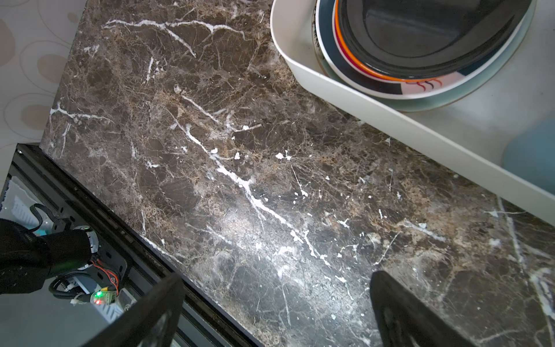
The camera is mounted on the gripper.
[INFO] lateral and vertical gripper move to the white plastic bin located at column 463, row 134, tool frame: Right 19.3 centimetres, then up 2.9 centimetres.
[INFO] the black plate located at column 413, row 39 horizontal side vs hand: Right.
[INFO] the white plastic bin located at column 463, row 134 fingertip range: 23.6 centimetres.
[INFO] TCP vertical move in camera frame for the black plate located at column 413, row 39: Up.
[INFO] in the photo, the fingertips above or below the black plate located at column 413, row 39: Below.
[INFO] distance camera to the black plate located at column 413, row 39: 18.6 centimetres.
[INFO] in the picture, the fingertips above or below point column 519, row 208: Below.
